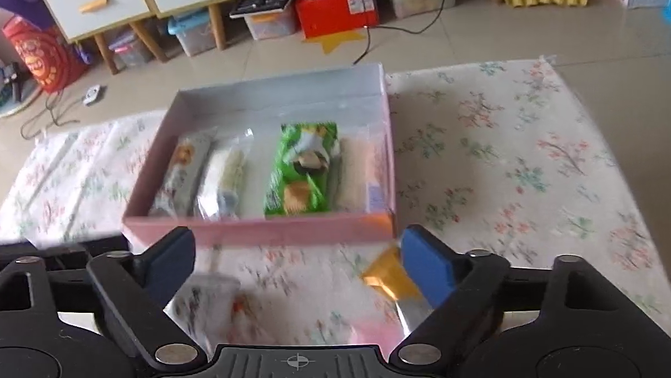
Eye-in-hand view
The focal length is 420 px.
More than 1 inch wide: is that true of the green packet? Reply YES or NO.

YES.

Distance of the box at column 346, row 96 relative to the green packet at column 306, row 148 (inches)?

4.8 inches.

